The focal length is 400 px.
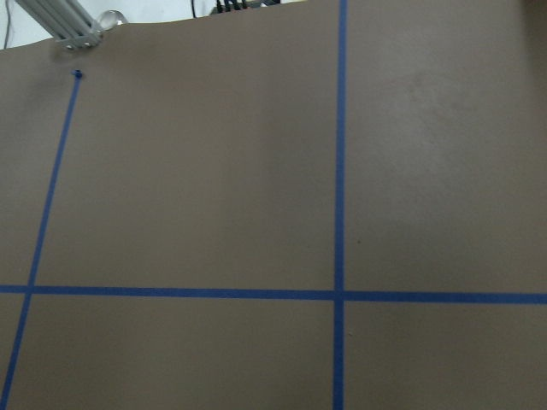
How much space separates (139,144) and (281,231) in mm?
238

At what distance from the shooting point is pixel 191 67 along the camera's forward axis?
21.93 inches

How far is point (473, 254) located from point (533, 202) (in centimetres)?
8.0

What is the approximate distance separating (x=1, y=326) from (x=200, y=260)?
0.912 feet

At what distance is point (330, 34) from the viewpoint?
20.36 inches

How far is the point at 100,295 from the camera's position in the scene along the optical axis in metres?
0.479

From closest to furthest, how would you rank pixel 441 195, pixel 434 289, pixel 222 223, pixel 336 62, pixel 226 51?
pixel 434 289 → pixel 441 195 → pixel 222 223 → pixel 336 62 → pixel 226 51

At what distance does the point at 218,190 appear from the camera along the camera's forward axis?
484 mm

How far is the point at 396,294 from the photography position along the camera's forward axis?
39.7 cm

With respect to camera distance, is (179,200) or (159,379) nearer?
(159,379)

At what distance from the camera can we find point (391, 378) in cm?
37.5

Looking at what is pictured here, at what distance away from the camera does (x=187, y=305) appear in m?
0.448

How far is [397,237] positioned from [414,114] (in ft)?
0.478

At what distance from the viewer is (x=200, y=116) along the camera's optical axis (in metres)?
0.526

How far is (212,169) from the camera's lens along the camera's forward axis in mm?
496

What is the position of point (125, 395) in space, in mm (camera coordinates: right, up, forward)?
(-164, -211, 432)

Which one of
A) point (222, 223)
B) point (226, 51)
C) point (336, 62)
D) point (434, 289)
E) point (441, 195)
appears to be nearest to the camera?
point (434, 289)

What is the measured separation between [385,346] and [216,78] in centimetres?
39.4

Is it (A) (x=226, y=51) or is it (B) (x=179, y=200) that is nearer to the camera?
(B) (x=179, y=200)

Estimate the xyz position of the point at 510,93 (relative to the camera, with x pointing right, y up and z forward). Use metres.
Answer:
(0.260, 0.121, 0.434)

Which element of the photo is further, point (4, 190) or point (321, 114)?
point (4, 190)

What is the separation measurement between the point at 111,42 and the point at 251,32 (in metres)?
0.229

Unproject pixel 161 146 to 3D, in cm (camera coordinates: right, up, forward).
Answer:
(-15.1, 7.6, 52.6)
